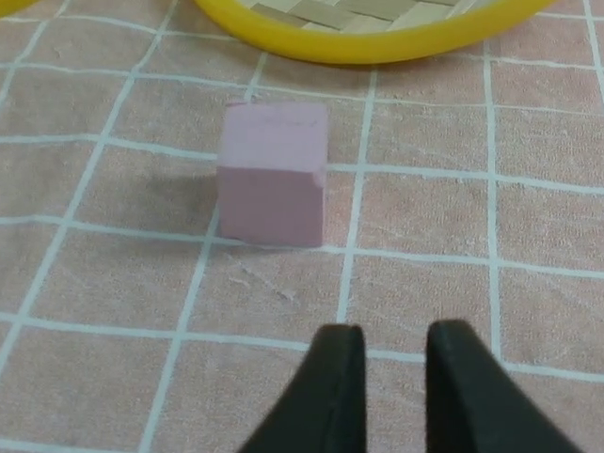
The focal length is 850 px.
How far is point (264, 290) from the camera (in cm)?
27.1
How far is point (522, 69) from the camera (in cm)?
36.1
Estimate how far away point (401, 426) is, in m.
0.237
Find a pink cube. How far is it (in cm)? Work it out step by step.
Pixel: (275, 132)
Endpoints: (268, 244), (274, 103)
Span in pixels = sqrt((274 - 268)**2 + (244 - 103)**2) = 141 px
Physical span ~ 4.7 cm
Distance = focal length * physical span / span in pixels = 850 * 4.7 / 141 = 28.3 cm
